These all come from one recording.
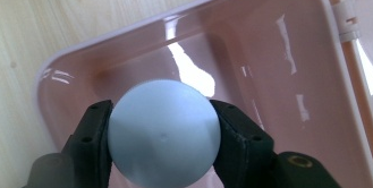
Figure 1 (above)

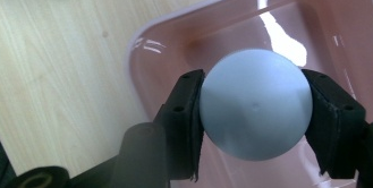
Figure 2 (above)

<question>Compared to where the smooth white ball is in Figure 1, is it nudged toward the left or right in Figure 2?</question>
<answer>right</answer>
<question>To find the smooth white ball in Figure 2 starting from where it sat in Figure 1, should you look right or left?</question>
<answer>right</answer>
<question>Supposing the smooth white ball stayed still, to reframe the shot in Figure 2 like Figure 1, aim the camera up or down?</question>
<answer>up</answer>
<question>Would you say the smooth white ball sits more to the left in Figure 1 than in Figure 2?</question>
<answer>yes</answer>
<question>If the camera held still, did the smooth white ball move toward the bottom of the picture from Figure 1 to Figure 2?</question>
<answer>no</answer>
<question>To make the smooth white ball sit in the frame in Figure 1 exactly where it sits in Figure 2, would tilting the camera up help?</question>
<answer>no</answer>
